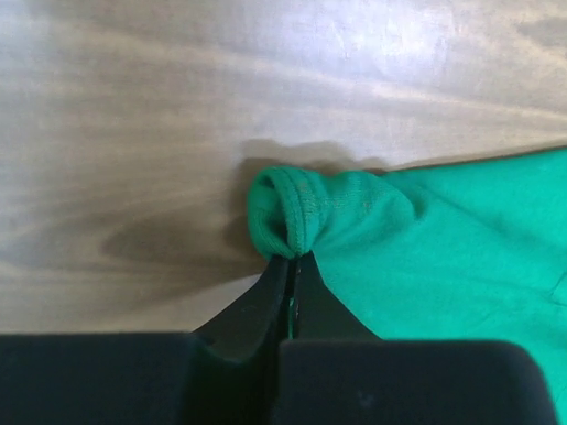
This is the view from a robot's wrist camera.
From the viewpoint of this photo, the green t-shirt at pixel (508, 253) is 19.0 cm away.
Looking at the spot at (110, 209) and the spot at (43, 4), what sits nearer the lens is the spot at (43, 4).
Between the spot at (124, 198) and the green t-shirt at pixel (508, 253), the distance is 16.2 cm.
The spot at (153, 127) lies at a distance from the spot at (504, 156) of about 13.9 cm.
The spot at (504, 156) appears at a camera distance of 17.4 cm.
